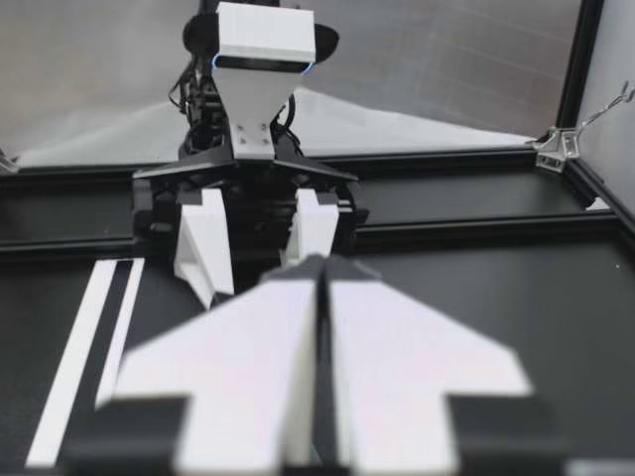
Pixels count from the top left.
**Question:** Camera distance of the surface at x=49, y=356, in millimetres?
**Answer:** I'd say 518 mm.

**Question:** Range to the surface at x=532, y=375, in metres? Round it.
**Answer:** Around 0.50 m.

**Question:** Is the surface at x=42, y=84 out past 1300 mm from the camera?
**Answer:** no

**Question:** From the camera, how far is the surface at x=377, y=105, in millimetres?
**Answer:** Depth: 928 mm.

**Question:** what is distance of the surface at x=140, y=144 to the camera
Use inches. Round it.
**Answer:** About 33 in.

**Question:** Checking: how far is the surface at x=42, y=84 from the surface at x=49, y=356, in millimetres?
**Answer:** Somewhere around 420 mm.

